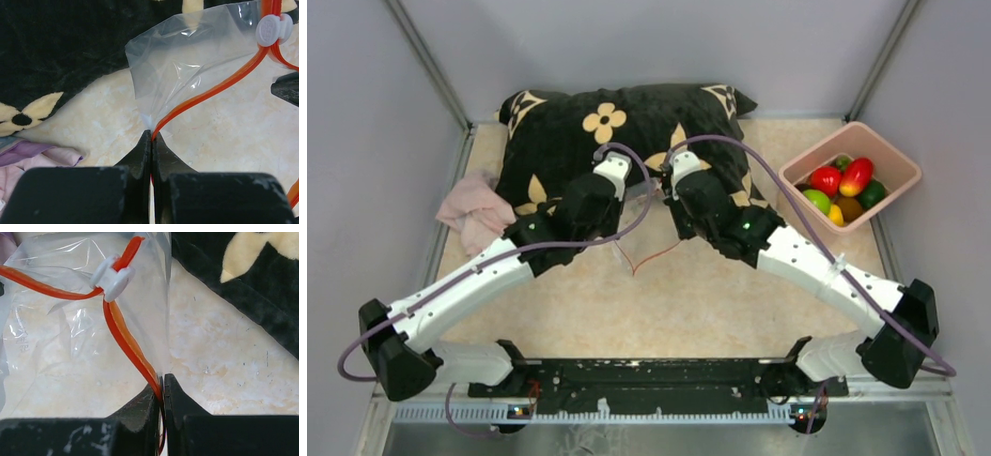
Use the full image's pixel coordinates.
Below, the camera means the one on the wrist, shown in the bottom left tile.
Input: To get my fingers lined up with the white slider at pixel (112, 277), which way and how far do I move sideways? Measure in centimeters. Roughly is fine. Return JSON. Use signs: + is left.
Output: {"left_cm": 2}
